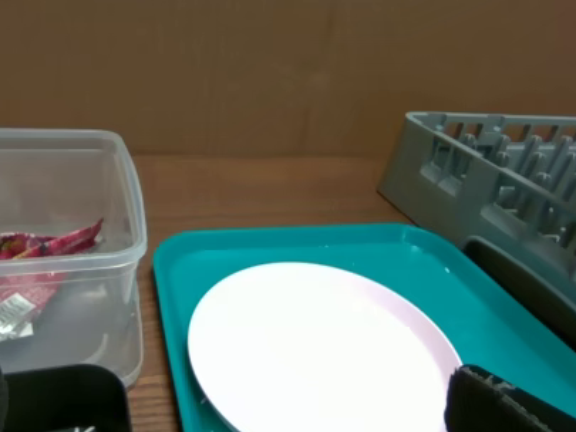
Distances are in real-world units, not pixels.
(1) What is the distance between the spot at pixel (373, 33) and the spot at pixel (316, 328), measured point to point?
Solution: roughly 43.2 cm
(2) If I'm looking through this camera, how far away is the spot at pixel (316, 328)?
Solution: roughly 35.2 cm
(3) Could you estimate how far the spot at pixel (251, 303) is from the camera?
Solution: roughly 35.2 cm
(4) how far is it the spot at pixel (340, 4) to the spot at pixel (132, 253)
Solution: roughly 47.8 cm
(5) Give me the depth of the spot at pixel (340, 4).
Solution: roughly 58.8 cm
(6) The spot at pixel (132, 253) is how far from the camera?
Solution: roughly 23.0 cm
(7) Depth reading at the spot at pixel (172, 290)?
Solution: roughly 36.5 cm
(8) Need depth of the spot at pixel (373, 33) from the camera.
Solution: roughly 62.3 cm
